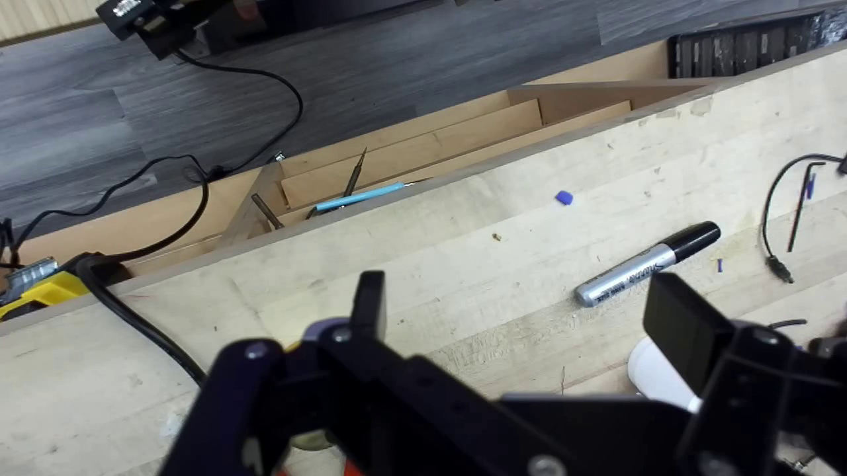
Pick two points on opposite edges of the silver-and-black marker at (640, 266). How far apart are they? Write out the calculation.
Real span ≈ 14.1 cm
Edges: (577, 299), (717, 226)
Span in the image = sqrt((717 - 577)^2 + (299 - 226)^2) = 158 px
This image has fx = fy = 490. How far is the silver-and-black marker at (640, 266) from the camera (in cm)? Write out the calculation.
Distance = focal length * real span / span in the image = 490 * 14.1 / 158 = 43.7 cm
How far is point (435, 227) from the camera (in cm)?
38.9
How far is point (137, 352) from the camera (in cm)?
35.9
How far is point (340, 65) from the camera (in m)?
1.171
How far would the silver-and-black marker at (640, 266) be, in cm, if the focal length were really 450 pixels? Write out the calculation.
Distance = focal length * real span / span in the image = 450 * 14.1 / 158 = 40.2 cm
